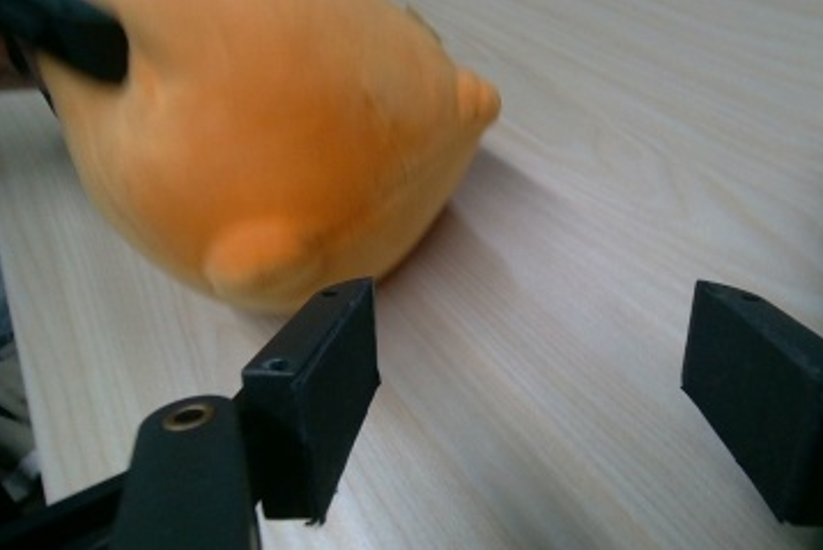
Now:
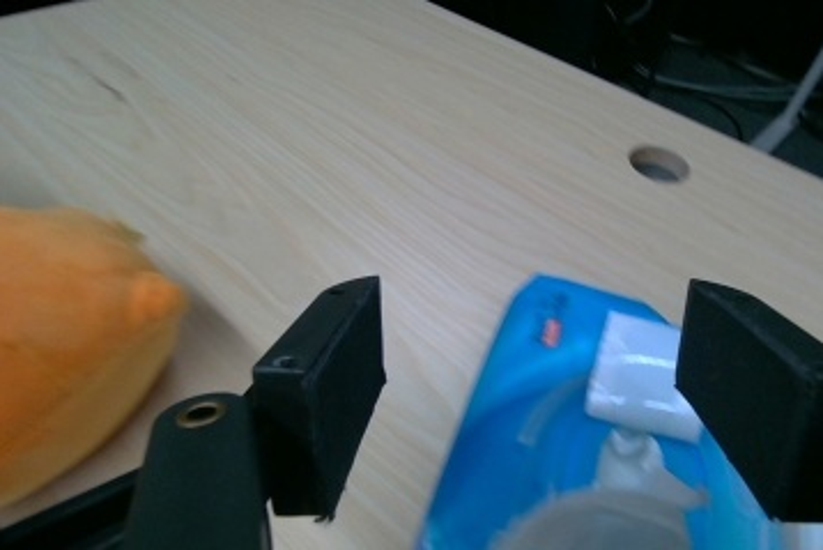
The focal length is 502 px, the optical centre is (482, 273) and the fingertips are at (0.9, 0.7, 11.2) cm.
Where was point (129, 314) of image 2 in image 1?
[459, 104]
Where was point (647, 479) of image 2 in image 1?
out of view
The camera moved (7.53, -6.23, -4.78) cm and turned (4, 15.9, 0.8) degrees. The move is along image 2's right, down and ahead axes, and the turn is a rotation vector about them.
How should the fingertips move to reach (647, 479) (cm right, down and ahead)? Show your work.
In image 1: out of view, so can't triangulate
Depth ≈ 15.8 cm
Right of the camera = (x − centre x) × depth ÷ focal length = (647 − 482) × 15.8 ÷ 502 = 5.2 cm
Down from the camera = (y − centre y) × depth ÷ focal length = (479 − 273) × 15.8 ÷ 502 = 6.5 cm
From the fingertips = (right, down, depth) − fingertips = (5.2, 6.5, 15.8) − (0.9, 0.7, 11.2) = (4.3, 5.8, 4.6) cm
Is that point where the fingertips would close? no
